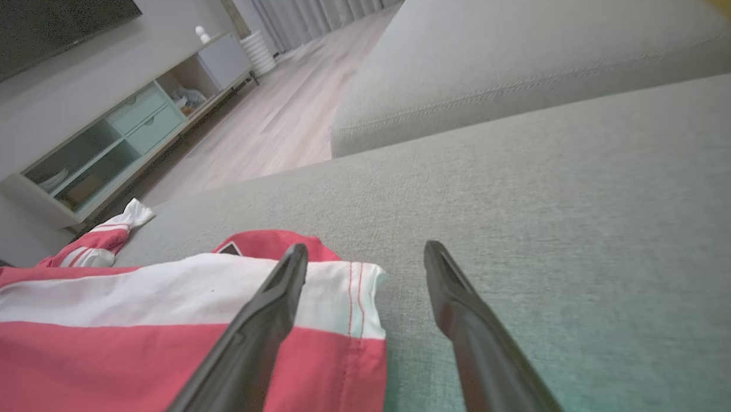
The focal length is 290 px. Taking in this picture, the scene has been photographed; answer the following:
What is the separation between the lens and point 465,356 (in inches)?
2.68

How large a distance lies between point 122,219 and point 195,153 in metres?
1.90

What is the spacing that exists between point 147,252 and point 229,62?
2.73 meters

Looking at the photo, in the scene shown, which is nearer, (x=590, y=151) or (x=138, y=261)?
(x=590, y=151)

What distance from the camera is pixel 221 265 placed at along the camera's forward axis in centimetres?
13.7

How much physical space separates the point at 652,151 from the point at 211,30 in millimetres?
3583

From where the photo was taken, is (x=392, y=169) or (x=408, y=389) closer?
(x=408, y=389)

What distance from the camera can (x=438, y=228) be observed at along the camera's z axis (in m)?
0.18

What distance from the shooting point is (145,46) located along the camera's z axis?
2291 mm

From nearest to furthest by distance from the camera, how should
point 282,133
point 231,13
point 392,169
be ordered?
point 392,169 < point 282,133 < point 231,13

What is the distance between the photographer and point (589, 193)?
16.4 centimetres

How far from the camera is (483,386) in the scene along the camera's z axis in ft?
0.20

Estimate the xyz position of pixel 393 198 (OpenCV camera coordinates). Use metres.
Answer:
(0.022, -0.005, 0.228)

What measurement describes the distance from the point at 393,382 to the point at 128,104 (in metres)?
2.38

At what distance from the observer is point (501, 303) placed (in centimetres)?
13.5

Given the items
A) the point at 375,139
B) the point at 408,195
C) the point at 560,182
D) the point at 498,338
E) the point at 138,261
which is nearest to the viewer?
the point at 498,338

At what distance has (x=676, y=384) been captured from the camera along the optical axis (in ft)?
0.30

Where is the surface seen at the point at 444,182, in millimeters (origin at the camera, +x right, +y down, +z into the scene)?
(59, -18, 221)

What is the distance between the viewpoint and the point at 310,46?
3269mm

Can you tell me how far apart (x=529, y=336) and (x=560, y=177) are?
10.8 cm

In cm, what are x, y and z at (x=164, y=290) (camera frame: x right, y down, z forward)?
(-9.9, 4.1, 13.7)

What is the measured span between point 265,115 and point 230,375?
219.7 cm

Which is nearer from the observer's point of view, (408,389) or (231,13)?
(408,389)
